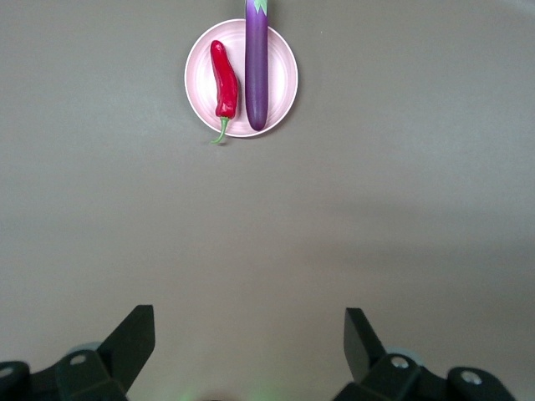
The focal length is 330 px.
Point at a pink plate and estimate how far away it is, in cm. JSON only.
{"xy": [199, 79], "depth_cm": 57.7}
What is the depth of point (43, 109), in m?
0.599
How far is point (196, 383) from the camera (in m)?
0.676
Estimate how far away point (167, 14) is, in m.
0.572
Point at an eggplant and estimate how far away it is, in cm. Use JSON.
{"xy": [257, 89], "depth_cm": 54.3}
